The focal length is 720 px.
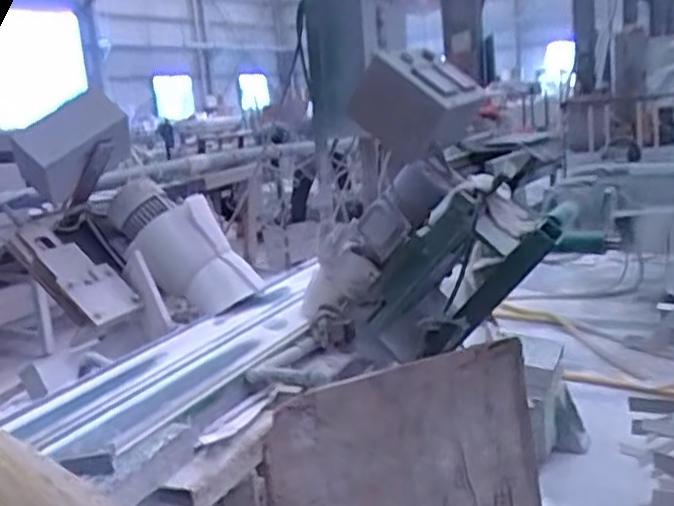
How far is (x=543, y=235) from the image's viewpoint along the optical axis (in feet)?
4.580

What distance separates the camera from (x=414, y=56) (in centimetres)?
141.0

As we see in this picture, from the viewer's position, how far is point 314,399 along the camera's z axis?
4.274 ft

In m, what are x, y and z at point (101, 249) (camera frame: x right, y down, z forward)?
(-0.621, -0.009, 1.893)

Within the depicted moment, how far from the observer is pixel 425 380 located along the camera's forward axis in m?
1.387

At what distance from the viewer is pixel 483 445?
4.697ft

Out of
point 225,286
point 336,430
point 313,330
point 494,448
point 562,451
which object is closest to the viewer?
point 336,430

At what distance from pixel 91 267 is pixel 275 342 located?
1.839ft

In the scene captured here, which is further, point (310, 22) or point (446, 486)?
point (310, 22)

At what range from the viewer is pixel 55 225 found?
1.884 meters

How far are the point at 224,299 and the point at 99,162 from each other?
0.464 meters

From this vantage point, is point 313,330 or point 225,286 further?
point 225,286

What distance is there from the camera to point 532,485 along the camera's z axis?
1539mm

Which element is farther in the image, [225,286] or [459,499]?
[225,286]

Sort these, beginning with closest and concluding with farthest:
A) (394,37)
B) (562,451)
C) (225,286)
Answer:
1. (225,286)
2. (394,37)
3. (562,451)

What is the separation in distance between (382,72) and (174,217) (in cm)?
79.5

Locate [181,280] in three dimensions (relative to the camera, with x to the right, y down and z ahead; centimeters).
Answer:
(-40.8, 7.2, 188.0)

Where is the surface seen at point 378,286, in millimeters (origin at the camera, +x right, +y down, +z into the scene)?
(84, 68, 1450)

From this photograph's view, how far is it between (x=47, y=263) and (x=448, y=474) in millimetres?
1081

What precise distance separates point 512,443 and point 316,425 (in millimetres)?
443

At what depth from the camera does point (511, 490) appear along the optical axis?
58.13 inches

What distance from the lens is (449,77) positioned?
1366 mm

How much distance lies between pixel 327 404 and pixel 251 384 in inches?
6.55
